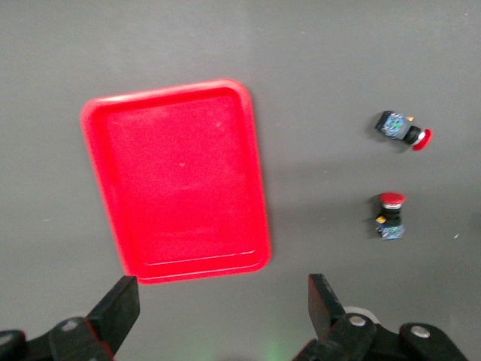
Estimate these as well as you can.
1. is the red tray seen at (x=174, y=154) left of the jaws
Yes.
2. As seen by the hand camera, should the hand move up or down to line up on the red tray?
up
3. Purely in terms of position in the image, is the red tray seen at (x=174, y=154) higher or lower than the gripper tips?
Higher.
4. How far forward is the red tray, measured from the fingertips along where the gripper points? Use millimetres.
335
